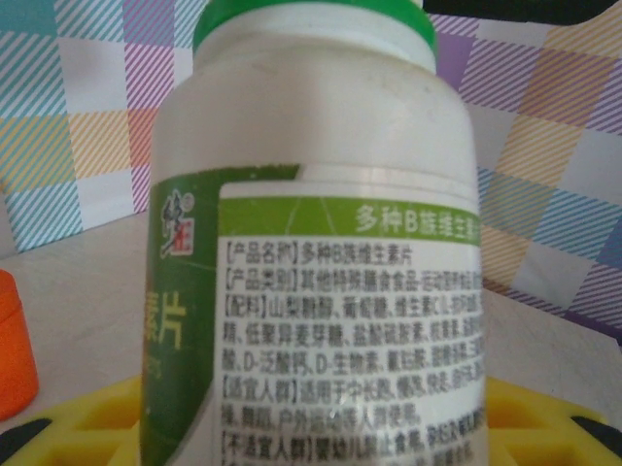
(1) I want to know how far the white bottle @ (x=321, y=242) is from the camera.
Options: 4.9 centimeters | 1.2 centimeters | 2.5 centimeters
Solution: 4.9 centimeters
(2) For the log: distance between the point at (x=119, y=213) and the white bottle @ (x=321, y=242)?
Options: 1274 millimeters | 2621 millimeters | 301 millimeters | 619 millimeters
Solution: 619 millimeters
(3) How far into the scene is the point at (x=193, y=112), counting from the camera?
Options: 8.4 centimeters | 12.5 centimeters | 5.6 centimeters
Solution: 5.6 centimeters
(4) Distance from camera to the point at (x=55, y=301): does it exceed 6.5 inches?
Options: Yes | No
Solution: Yes
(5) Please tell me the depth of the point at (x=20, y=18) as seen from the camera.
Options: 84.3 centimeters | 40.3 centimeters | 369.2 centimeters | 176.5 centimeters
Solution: 40.3 centimeters
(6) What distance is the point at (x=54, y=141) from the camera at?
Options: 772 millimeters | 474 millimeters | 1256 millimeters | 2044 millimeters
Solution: 474 millimeters
